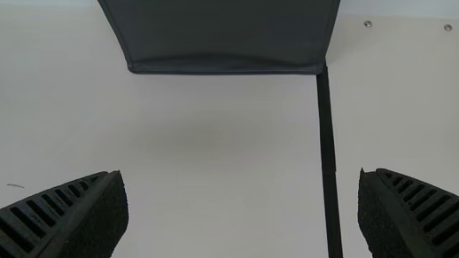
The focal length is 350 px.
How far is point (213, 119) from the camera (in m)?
0.496
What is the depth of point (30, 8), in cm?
56.9
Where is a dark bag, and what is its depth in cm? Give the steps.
Pixel: (190, 9)
Edge pixels: (103, 9), (337, 9)
Size in pixels = 337 − 103 = 234 px
Actual size ≈ 28.8 cm
Depth = focal length × actual size ÷ size in pixels = 350 × 28.8 ÷ 234 = 43.1 cm
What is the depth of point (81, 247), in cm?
8.6
